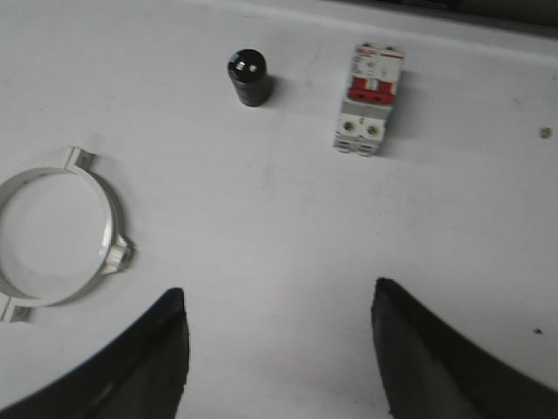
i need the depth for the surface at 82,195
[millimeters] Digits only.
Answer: 374
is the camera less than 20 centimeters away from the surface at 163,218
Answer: No.
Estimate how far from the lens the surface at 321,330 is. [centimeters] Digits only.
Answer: 33.8
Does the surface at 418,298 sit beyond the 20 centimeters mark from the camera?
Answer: Yes.
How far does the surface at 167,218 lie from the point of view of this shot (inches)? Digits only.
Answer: 14.3
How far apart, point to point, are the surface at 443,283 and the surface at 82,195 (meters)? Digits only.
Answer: 0.308
